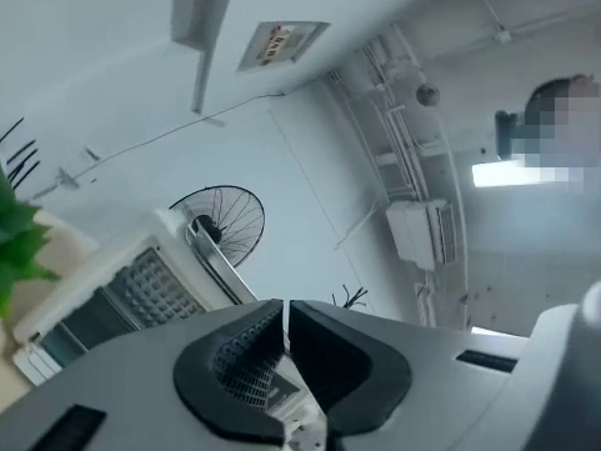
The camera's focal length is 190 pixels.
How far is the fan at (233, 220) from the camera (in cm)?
122.4
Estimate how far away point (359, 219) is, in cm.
225.3
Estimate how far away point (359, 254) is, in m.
2.246
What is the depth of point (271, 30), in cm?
83.1
